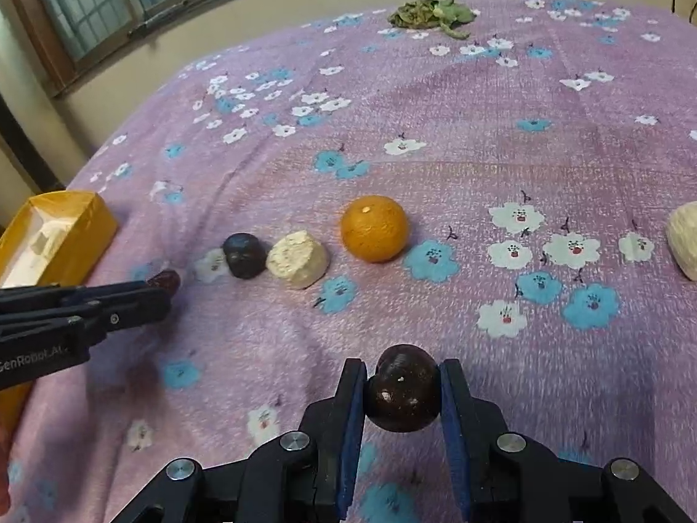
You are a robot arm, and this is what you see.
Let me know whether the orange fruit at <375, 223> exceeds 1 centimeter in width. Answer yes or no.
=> Yes.
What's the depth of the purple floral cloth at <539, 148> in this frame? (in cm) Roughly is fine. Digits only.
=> 21
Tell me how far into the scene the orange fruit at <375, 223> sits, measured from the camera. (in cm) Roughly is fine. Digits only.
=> 17
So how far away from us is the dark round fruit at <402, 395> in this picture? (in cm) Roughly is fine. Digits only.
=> 11
